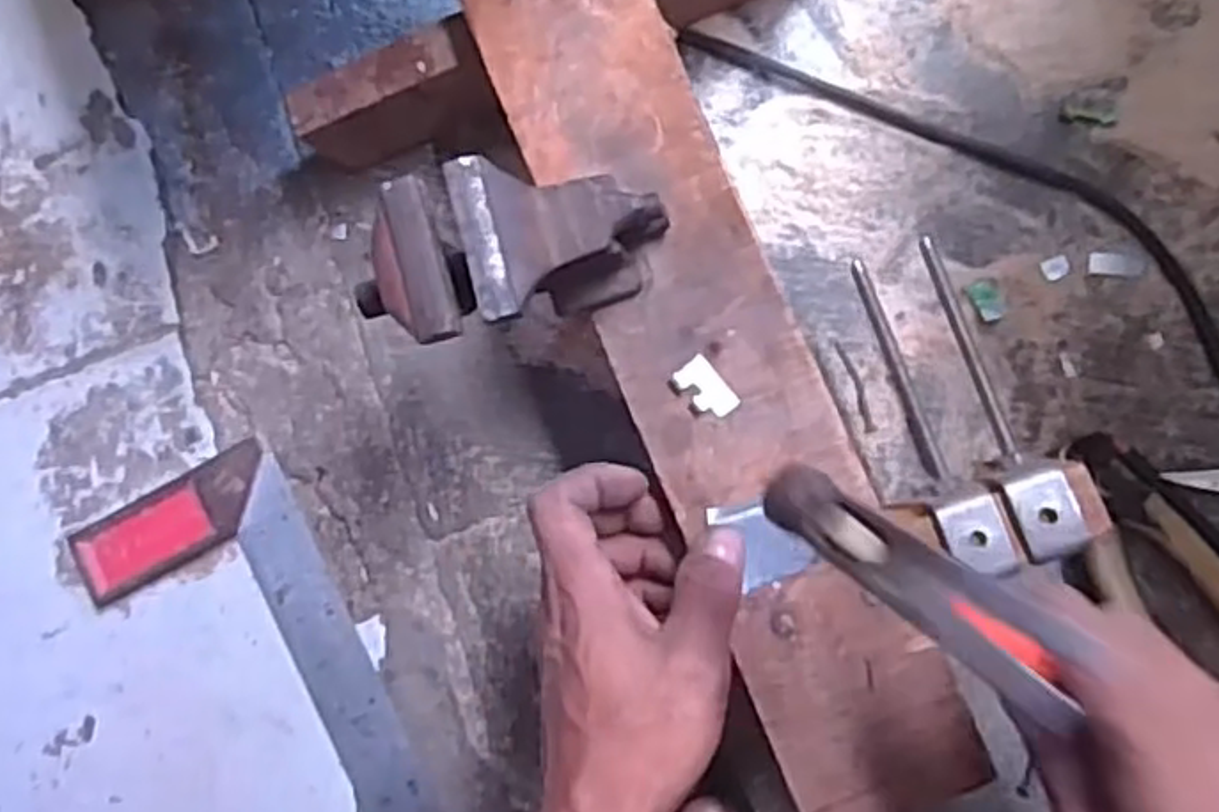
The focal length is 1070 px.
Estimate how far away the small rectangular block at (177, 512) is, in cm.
57.4
